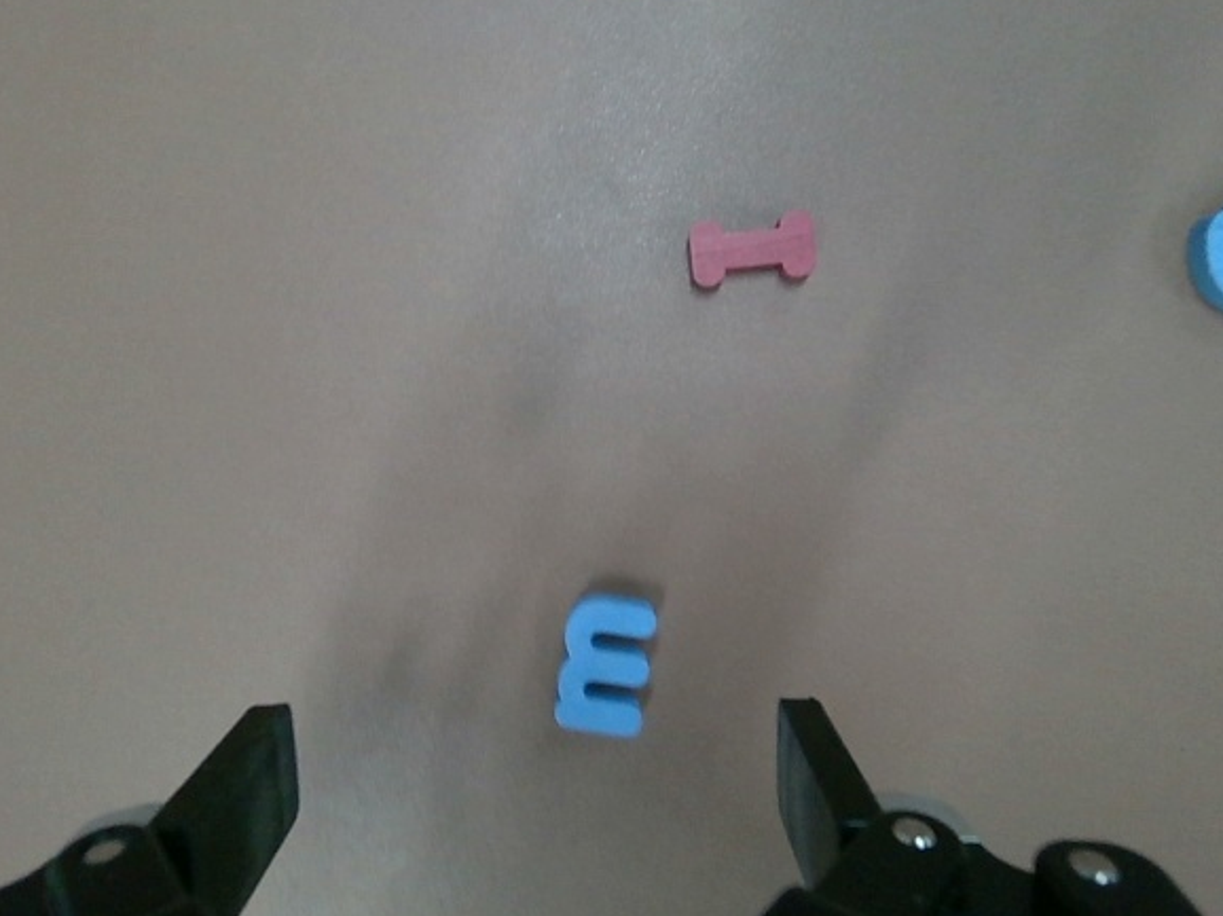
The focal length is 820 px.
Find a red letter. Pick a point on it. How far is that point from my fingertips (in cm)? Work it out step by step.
Where the fingertips would meet: at (539, 713), depth ≈ 16.4 cm
Red letter: at (752, 250), depth ≈ 21.2 cm
Ahead = object depth - fingertip depth = 21.2 - 16.4 = 4.8 cm
Right of the fingertips ≈ 5.2 cm
Down from the fingertips ≈ -10.2 cm
Straight-line distance = √(ahead² + right² + down²) = √(4.8² + 5.2² + (-10.2)²) = 12.4 cm
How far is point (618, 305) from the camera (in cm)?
22.1
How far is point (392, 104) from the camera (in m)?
0.217
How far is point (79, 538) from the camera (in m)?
0.227
